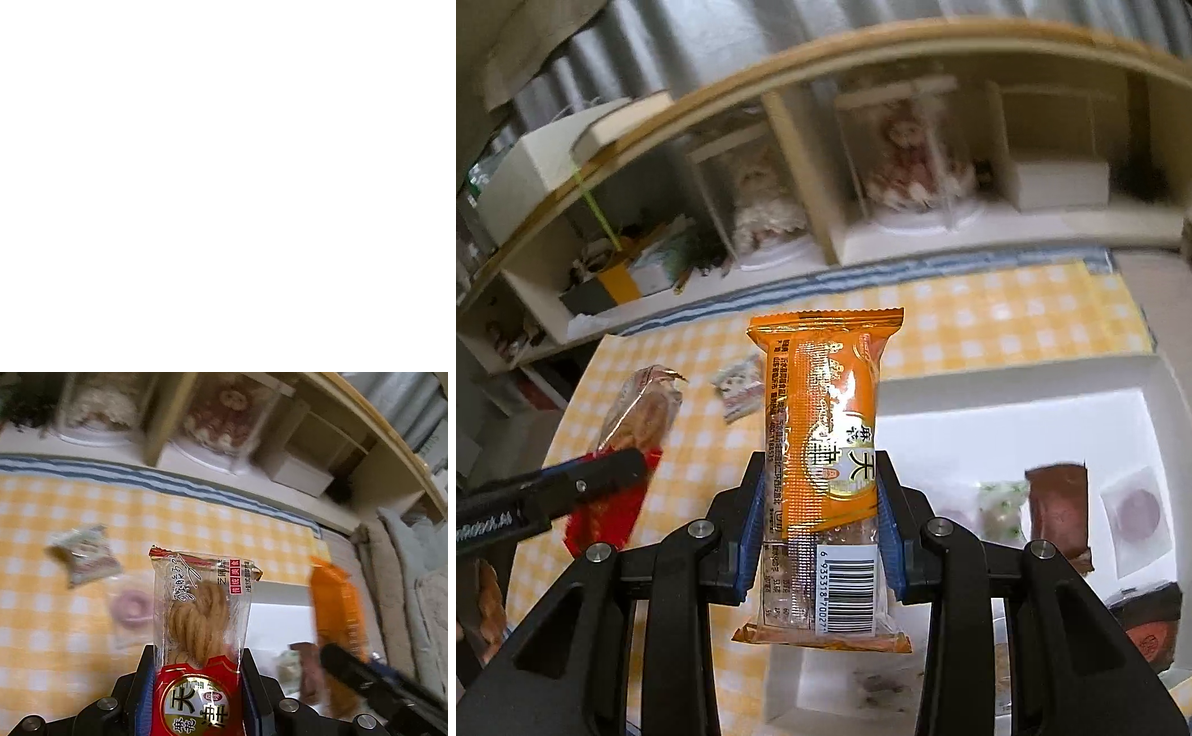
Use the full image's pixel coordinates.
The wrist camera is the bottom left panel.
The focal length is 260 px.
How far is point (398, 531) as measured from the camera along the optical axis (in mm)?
597

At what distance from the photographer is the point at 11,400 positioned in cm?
33.7

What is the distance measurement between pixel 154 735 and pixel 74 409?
1.478 feet

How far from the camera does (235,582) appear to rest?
0.135 metres

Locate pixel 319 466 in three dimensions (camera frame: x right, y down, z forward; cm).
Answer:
(24.0, -22.2, 62.9)

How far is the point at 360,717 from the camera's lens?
66mm

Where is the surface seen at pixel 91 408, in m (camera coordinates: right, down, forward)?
(-0.200, -0.240, 0.352)

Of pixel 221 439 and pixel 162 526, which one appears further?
pixel 221 439

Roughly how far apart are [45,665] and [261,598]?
0.275 meters

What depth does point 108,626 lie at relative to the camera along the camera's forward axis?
25.2 centimetres

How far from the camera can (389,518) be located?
0.625 meters

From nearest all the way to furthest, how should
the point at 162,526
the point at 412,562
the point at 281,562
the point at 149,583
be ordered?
the point at 149,583 < the point at 162,526 < the point at 281,562 < the point at 412,562

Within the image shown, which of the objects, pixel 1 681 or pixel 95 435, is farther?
pixel 95 435

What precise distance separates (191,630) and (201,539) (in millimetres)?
264

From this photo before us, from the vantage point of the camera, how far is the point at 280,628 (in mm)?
370

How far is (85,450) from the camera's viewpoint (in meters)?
0.370

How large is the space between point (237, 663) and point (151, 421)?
0.456m
